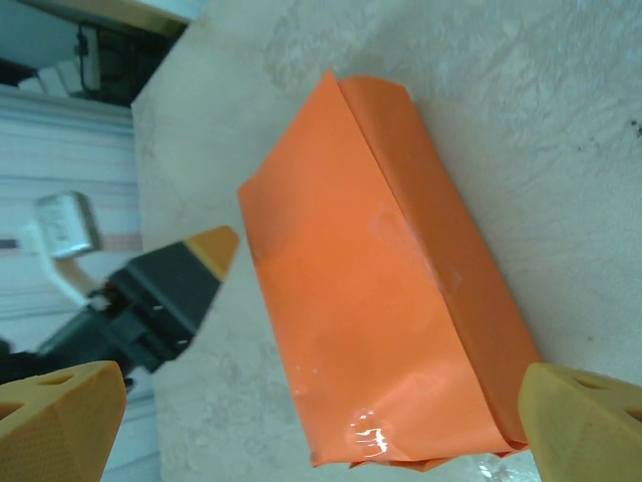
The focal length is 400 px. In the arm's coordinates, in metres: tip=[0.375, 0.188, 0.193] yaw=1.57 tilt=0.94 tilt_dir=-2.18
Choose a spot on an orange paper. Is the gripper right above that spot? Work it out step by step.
Orange paper: at (406, 346)
Spot straight below the gripper: (571, 304)
Offset right in the picture: about -0.054 m
Offset up in the picture: about -0.020 m
Picture right, in the arm's axes = (cos(yaw), sin(yaw)) = (cos(1.57), sin(1.57)) = (0.001, 1.000)
Picture up, in the arm's axes = (-sin(yaw), cos(yaw)) = (-1.000, 0.001)
Move = offset right * picture right + offset up * picture up = -0.054 * (0.001, 1.000) + (-0.020) * (-1.000, 0.001) = (0.020, -0.054) m
Target = tip + move = (0.375, 0.188) + (0.020, -0.054) = (0.395, 0.134) m
Distance to move = sqrt(0.020^2 + (-0.054)^2) = 0.058 m
Lined up (within 0.02 m)? 0.058 >= 0.02, so no
